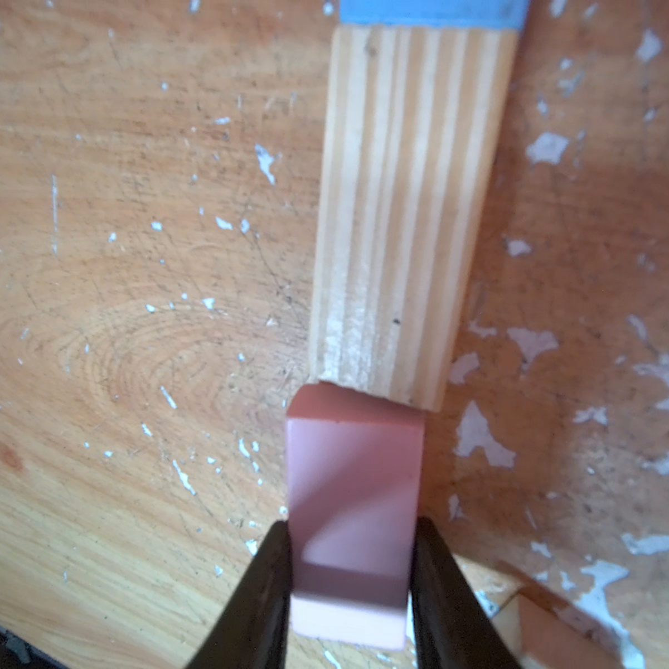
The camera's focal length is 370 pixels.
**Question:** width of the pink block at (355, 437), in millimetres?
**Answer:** 28 mm

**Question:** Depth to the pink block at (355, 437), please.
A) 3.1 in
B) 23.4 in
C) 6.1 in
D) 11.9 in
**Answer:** A)

